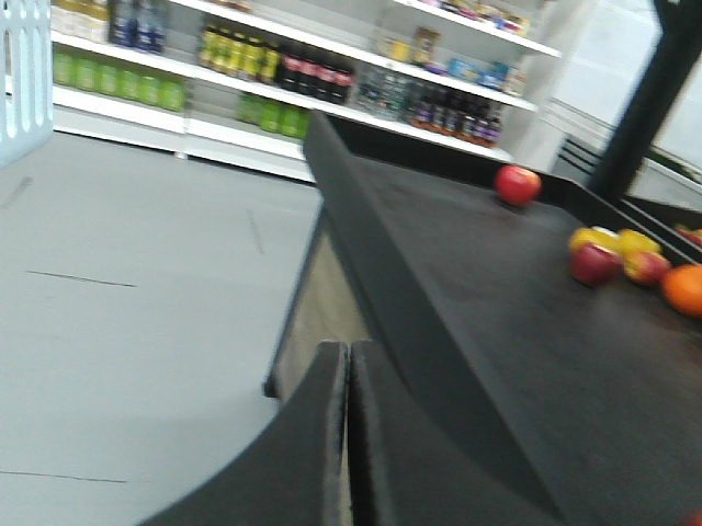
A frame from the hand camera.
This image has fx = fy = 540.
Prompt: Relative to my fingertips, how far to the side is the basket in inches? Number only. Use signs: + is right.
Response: -8.6

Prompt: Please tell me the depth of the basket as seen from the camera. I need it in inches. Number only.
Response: 14.8

